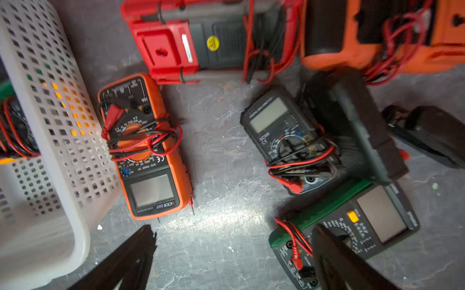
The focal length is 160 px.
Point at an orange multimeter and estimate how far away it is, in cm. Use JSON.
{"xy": [148, 150], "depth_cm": 19.7}
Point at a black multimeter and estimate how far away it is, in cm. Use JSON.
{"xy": [284, 135], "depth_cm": 18.5}
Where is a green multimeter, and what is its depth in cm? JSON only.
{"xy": [377, 213], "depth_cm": 19.6}
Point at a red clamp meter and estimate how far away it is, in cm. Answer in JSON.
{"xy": [201, 42], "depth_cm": 16.6}
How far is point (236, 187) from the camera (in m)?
0.241
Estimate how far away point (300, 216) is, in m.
0.213
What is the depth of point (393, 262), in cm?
22.9
